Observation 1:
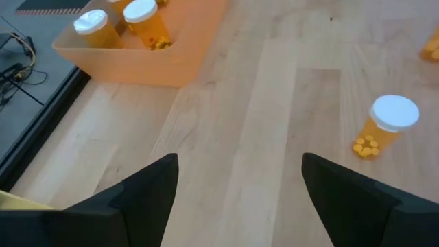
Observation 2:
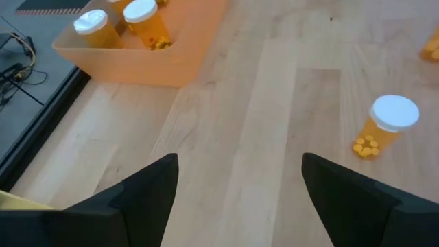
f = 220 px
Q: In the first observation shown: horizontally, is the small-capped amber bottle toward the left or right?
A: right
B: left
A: A
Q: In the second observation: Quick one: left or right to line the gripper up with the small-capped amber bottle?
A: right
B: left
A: A
